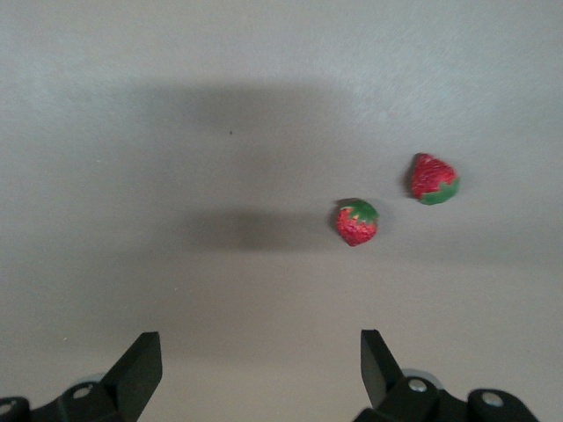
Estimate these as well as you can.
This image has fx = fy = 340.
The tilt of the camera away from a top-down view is 19°.
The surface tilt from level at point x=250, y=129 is 0°.
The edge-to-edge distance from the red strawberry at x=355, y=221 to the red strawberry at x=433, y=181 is 1.2 inches.
